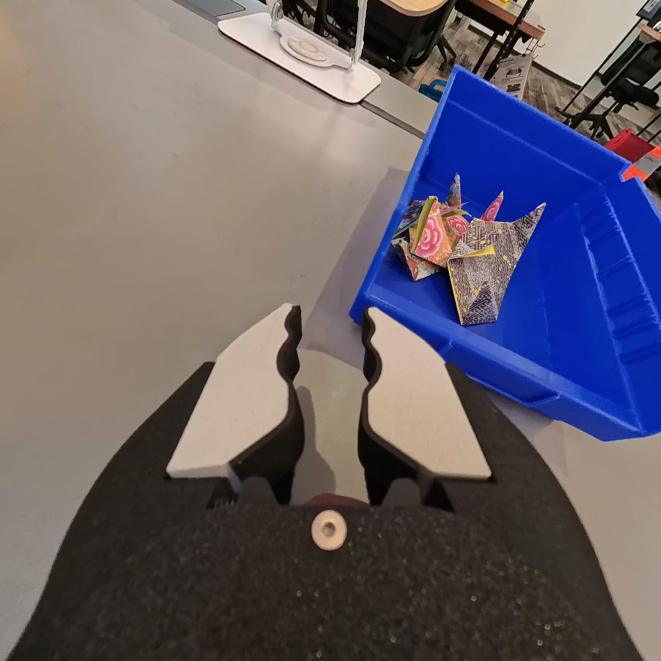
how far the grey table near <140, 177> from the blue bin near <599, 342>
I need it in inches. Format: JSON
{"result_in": 15.5}
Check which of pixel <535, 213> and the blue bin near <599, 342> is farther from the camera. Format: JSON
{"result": "pixel <535, 213>"}
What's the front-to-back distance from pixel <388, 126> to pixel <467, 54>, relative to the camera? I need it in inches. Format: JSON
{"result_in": 126.6}
